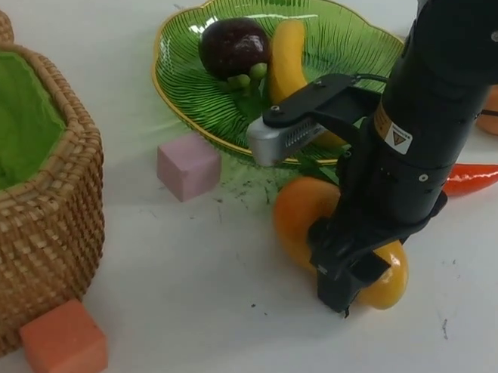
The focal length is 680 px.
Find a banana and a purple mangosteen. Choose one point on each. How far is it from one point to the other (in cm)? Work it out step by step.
Banana: pixel (286, 59), depth ≈ 60.4 cm
Purple mangosteen: pixel (232, 48), depth ≈ 58.3 cm
Offset across the image ≈ 4.5 cm
Depth offset = 60.4 − 58.3 = 2.1 cm
Total distance = √(offset across the image² + depth offset²) = √(4.5² + 2.1²) = 5.0 cm
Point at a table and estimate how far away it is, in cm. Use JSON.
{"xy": [197, 273], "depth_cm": 48.3}
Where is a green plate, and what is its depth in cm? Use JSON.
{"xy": [338, 32], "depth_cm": 67.9}
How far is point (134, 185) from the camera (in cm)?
52.3
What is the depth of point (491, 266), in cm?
53.3
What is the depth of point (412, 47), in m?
0.355
